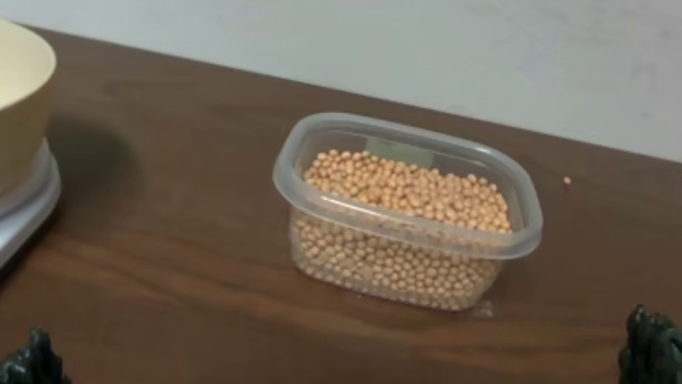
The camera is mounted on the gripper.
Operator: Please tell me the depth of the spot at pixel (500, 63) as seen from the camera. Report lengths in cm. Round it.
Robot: 59 centimeters.
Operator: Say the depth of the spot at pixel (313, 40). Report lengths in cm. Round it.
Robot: Close to 59 centimeters.
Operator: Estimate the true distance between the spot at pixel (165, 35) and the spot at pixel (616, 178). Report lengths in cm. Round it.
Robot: Close to 49 centimeters.
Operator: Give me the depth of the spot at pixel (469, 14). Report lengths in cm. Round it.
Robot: The spot at pixel (469, 14) sits about 57 centimeters away.
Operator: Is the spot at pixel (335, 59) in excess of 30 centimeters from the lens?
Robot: Yes.
